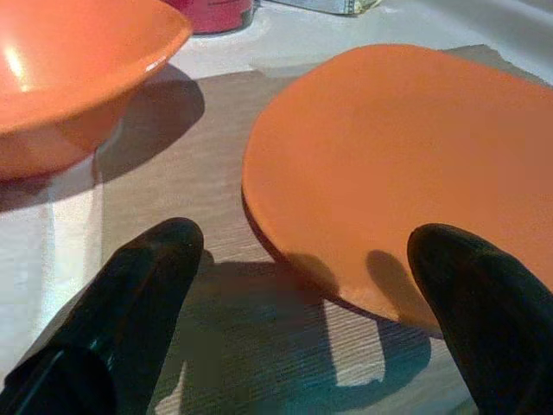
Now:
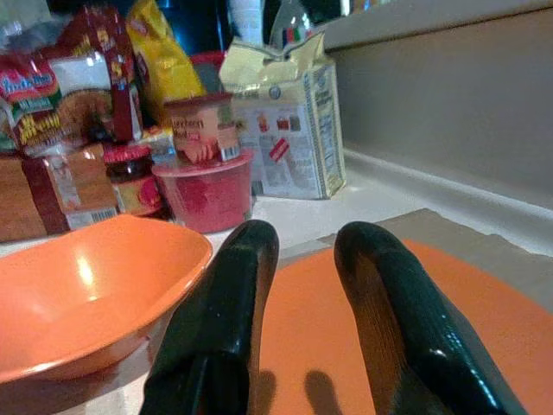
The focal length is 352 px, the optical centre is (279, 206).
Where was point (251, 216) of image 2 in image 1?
[250, 23]
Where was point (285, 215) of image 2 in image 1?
[296, 28]
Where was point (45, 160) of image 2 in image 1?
out of view
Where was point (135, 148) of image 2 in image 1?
out of view
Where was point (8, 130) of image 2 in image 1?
out of view
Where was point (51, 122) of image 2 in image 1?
out of view
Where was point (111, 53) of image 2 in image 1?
out of view
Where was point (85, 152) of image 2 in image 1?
out of view
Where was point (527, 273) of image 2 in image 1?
out of view
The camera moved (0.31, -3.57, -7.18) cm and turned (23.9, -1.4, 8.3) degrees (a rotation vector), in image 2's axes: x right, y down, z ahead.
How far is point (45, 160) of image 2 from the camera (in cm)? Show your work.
Same point in image 1: out of view, so can't triangulate
Estimated depth ≈ 44.6 cm
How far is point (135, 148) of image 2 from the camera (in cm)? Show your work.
Same point in image 1: out of view, so can't triangulate
Estimated depth ≈ 46.0 cm
